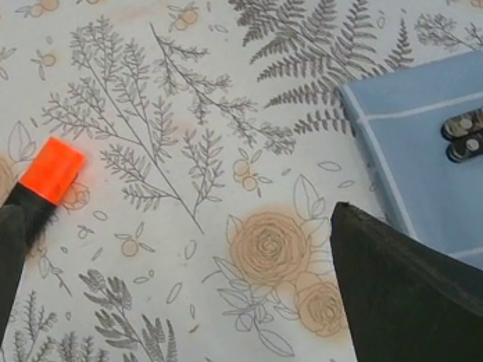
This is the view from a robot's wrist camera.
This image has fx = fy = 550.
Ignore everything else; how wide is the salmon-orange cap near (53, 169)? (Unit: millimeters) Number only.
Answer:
25
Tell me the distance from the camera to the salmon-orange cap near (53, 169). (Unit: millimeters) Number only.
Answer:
306
